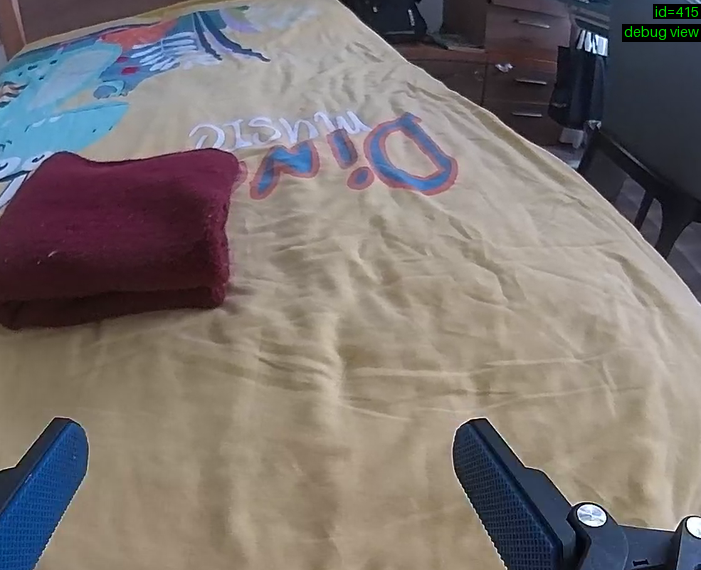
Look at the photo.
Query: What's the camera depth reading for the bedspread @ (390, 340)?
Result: Looks like 33.3 cm.
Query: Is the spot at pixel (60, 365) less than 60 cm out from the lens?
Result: Yes
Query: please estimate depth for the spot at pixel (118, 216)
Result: Estimated at 33.8 cm.
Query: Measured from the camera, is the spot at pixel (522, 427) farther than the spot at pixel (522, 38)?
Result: No
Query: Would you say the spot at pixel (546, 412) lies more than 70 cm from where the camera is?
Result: No
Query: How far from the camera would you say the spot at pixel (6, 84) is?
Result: It's roughly 99.6 cm from the lens.
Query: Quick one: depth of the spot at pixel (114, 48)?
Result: Close to 111.8 cm.
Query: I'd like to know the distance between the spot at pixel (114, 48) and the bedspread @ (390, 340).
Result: About 136.3 cm, straight-line.
